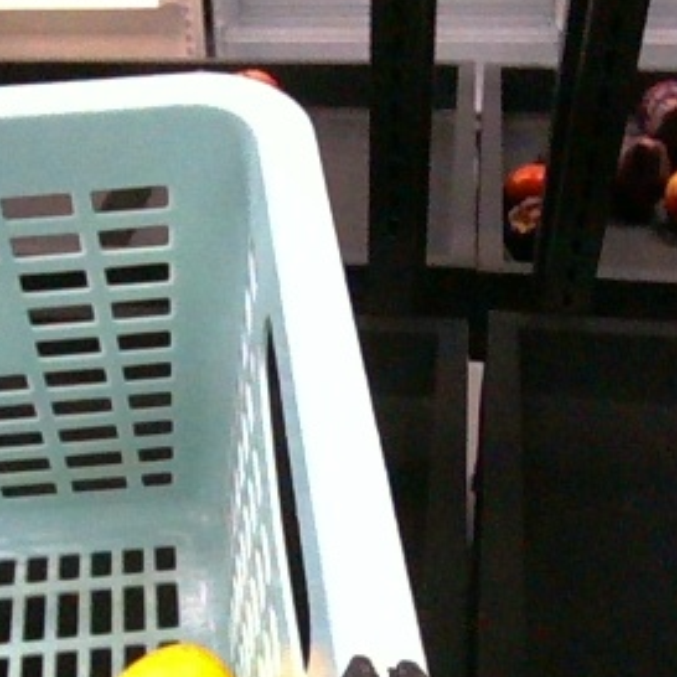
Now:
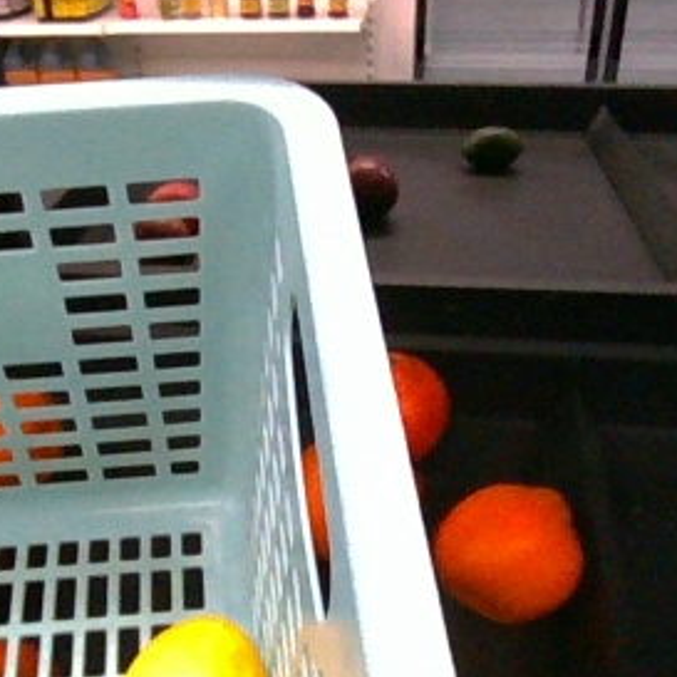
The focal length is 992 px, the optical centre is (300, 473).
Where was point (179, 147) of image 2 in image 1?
[147, 153]
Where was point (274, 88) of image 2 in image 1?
[244, 90]
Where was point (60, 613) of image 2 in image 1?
[29, 634]
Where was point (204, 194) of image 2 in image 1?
[173, 202]
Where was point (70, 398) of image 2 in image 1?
[36, 410]
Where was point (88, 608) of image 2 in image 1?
[58, 628]
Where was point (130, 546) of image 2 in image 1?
[101, 561]
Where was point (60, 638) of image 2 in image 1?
[30, 660]
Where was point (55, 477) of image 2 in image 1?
[22, 490]
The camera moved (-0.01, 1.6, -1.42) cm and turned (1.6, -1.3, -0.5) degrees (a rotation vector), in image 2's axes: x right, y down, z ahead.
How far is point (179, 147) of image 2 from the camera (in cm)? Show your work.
In image 1: (147, 153)
Lens distortion: small
Corrected for the turn = (147, 153) rotated by (-1.6, 1.3, 0.5) degrees = (174, 183)
Disparity in y = 183 - 147 = 36 px
Pixels from centre = 183 - 473 = -290 px
Depth = (focal length * move down - pixels from centre * move ahead) / disparity = (992 * 1.6 - (-290) * (-1.42)) / 36 = (1587.2 - 411.8) / 36 = 1175.4 / 36 = 32.7 cm
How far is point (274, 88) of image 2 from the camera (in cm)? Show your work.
In image 1: (244, 90)
Lens distortion: small
Corrected for the turn = (244, 90) rotated by (-1.6, 1.3, 0.5) degrees = (270, 121)
Disparity in y = 121 - 88 = 33 px
Pixels from centre = 121 - 473 = -352 px
Depth = (focal length * move down - pixels from centre * move ahead) / disparity = (992 * 1.6 - (-352) * (-1.42)) / 33 = (1587.2 - 499.84) / 33 = 1087.36 / 33 = 33.0 cm
